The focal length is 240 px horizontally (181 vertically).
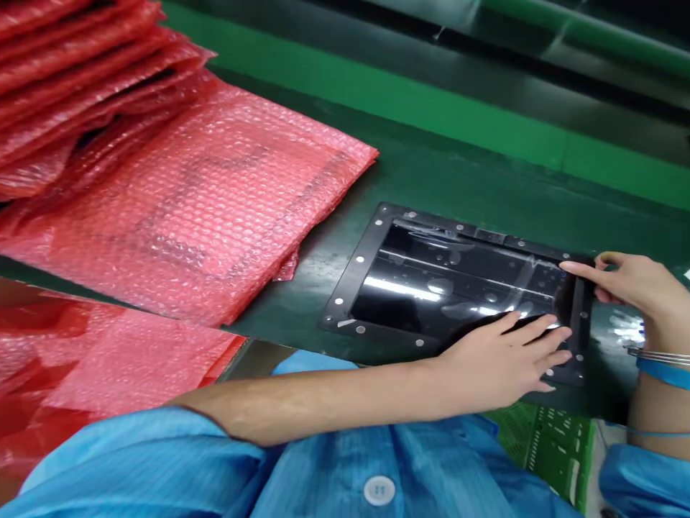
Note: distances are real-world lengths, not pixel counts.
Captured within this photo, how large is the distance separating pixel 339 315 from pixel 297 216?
0.445ft

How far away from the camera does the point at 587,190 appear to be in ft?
0.867

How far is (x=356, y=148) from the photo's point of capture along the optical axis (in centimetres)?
26.6

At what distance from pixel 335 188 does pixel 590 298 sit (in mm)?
336

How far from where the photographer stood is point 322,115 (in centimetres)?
33.0

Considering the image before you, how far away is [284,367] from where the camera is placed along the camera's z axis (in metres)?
0.404

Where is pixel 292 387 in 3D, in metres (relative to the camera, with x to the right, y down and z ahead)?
(-0.039, 0.137, 0.211)

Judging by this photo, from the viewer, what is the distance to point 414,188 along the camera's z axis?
0.296 metres

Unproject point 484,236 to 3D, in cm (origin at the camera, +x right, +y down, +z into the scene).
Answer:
(16.7, -3.6, 25.9)

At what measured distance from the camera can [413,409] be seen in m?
0.171

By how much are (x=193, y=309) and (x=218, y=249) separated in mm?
73

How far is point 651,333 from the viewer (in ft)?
0.518

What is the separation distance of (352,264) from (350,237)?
0.048 metres

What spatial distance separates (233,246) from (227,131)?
16.4 centimetres

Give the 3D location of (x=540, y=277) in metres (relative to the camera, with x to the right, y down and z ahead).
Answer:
(0.224, 0.030, 0.231)

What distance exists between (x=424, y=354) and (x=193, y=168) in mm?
333

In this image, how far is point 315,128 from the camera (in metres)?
0.275

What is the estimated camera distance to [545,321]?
20.1 centimetres
